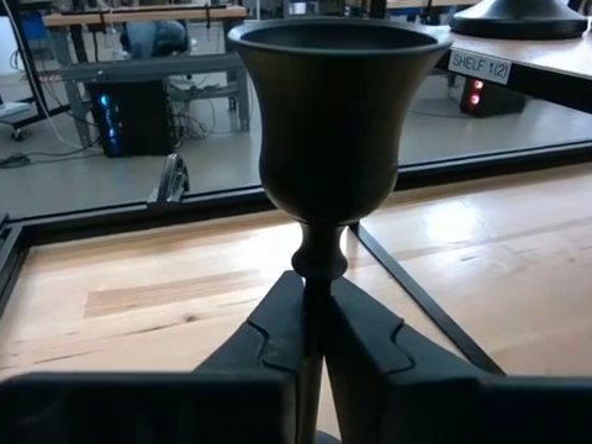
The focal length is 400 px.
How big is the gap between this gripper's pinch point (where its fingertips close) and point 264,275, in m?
0.17

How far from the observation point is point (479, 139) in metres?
2.79

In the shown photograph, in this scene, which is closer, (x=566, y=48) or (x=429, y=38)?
(x=429, y=38)

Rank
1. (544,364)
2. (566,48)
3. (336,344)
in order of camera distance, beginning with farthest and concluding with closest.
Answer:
(544,364)
(566,48)
(336,344)

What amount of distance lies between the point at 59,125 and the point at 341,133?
11.582 feet

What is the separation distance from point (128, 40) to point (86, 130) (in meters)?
0.72

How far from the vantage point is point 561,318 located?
246 millimetres

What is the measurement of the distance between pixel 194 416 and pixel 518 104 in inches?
150.57

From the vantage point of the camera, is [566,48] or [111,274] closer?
[566,48]

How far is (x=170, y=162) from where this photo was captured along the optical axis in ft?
1.10

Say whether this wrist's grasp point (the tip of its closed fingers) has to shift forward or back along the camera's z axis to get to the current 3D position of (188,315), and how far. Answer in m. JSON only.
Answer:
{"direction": "forward", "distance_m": 0.133}

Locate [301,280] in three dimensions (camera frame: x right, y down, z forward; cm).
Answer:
(0.1, 1.4, 9.6)

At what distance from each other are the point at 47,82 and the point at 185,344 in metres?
3.61

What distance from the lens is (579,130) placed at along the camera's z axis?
117.27 inches

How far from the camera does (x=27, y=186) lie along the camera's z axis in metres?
2.12

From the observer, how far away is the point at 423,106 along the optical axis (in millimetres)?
3424

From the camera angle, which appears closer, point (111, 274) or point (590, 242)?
point (111, 274)

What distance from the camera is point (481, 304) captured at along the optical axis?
0.26m

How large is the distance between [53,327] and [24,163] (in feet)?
8.86

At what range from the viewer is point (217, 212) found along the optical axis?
335mm

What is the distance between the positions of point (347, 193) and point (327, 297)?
24 millimetres

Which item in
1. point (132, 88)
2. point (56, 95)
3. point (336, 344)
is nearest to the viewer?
point (336, 344)

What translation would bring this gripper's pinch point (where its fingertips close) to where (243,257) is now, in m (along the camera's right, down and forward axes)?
(-0.042, 0.006, 0.182)

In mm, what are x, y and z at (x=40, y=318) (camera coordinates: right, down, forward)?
(-159, 60, 236)

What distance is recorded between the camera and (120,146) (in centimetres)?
249.9

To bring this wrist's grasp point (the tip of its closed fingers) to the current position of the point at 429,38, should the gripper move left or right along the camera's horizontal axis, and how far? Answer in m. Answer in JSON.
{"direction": "right", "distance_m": 0.023}

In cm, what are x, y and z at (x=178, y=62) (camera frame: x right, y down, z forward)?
(-75.4, -101.9, 250.7)
